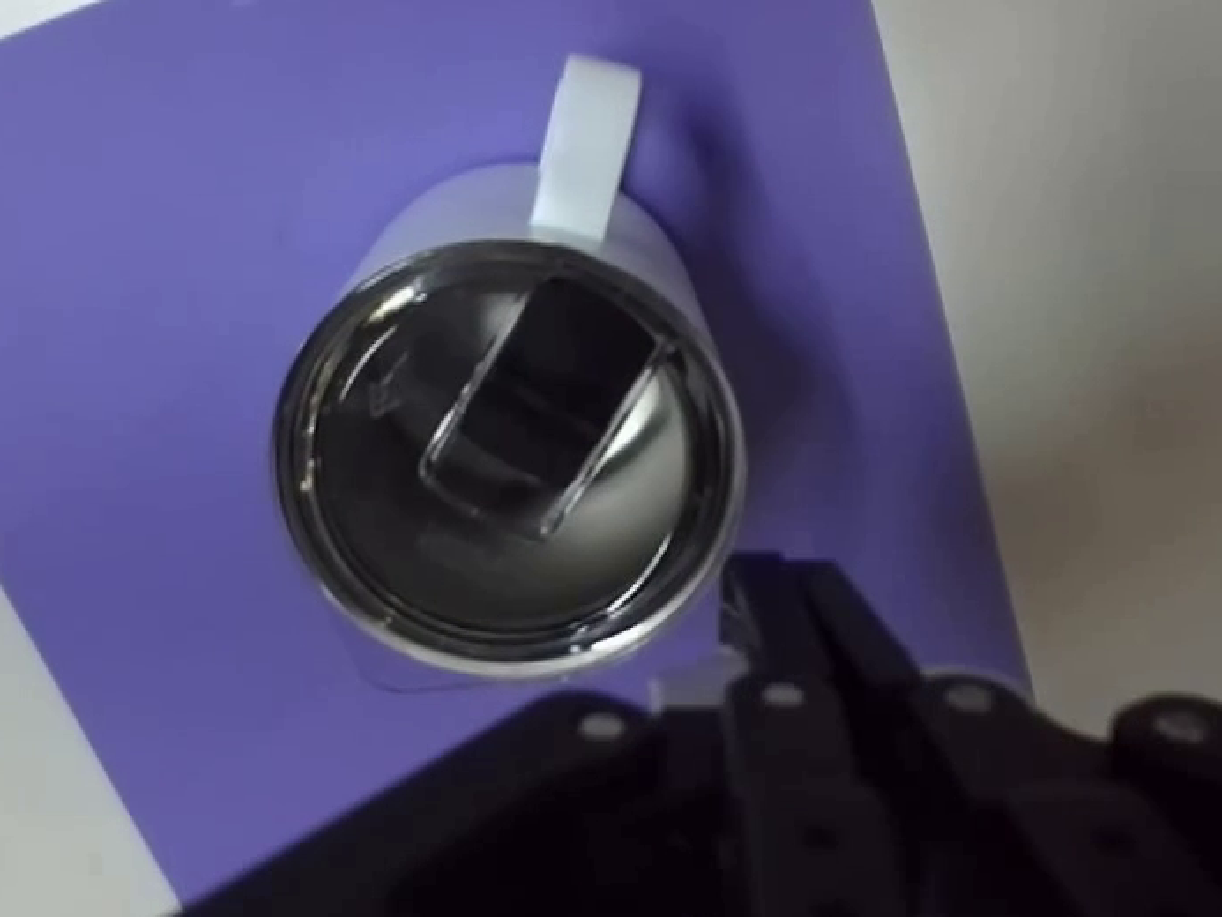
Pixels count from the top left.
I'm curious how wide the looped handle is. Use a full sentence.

To fit around the looped handle, the fingers should spread 15 mm.

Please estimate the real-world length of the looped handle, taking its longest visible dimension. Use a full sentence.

At its longest, the looped handle measures roughly 31 mm.

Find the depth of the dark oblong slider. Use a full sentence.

The dark oblong slider has a depth from the camera of 235 mm.

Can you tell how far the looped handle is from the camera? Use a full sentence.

The camera sees the looped handle at a depth of 231 mm.

